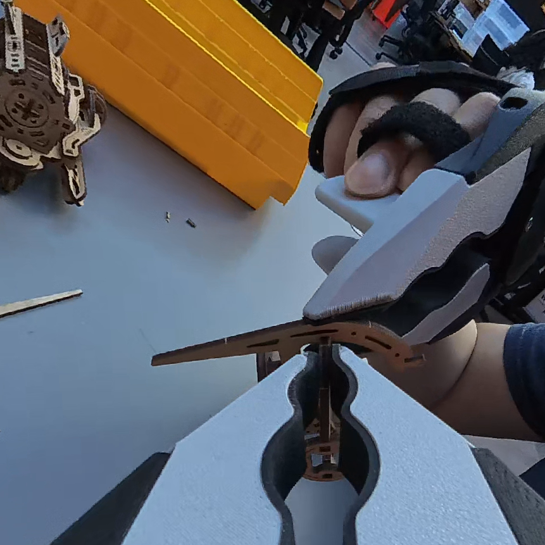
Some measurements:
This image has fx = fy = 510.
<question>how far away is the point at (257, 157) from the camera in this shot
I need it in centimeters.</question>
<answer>57 cm</answer>
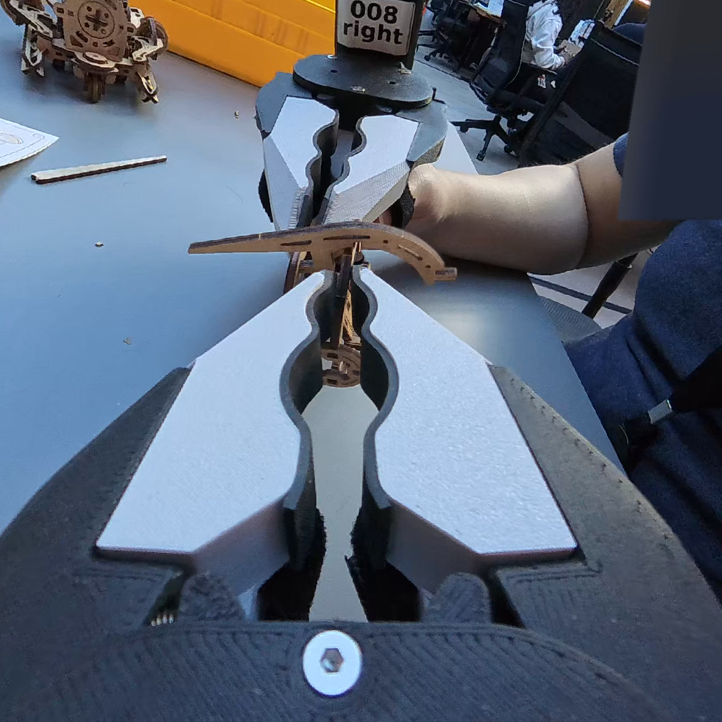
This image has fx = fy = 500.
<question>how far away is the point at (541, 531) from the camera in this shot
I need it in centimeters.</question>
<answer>7 cm</answer>
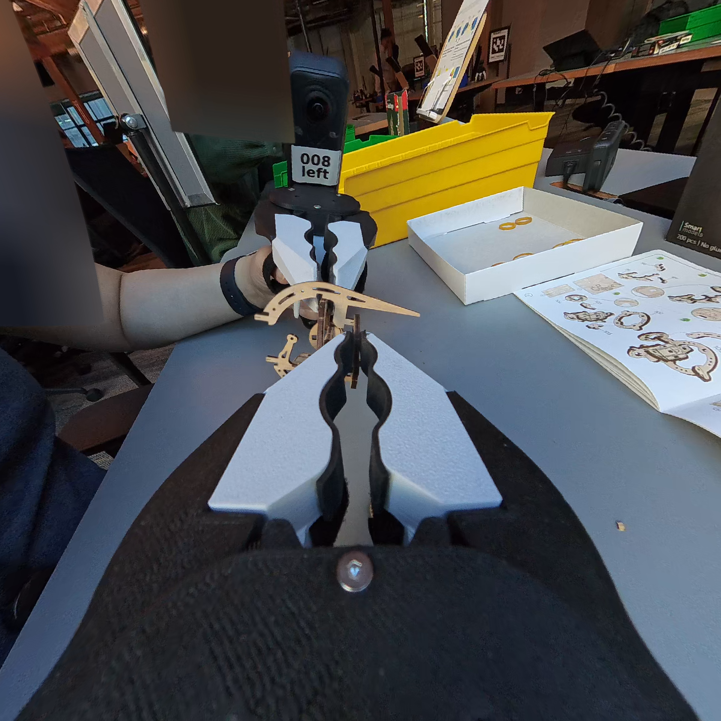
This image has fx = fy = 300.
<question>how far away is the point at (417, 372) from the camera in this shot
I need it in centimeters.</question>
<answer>10 cm</answer>
